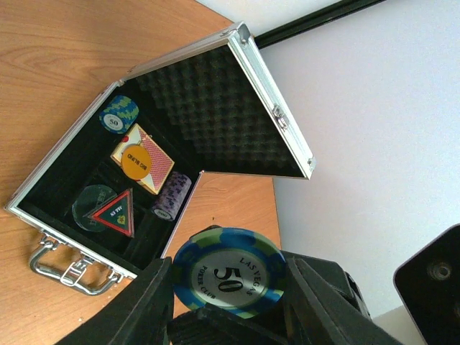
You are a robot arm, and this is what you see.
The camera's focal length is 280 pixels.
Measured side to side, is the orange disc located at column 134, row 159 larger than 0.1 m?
no
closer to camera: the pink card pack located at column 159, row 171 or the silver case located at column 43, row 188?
silver case
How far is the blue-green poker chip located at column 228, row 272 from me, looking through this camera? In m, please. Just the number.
0.095
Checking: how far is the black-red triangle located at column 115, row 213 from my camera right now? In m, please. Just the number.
0.375
